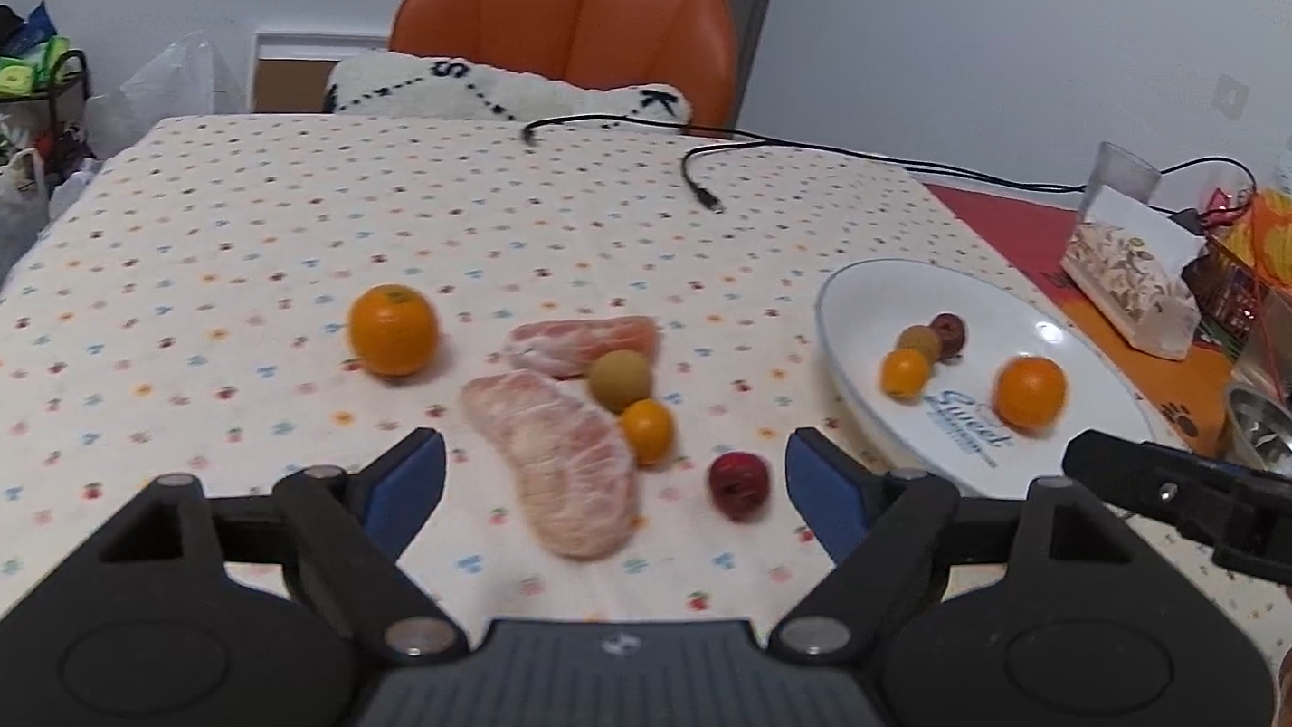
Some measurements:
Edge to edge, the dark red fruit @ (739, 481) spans 22 mm.
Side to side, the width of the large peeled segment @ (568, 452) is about 41 mm.
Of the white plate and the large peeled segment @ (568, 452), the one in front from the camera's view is the large peeled segment.
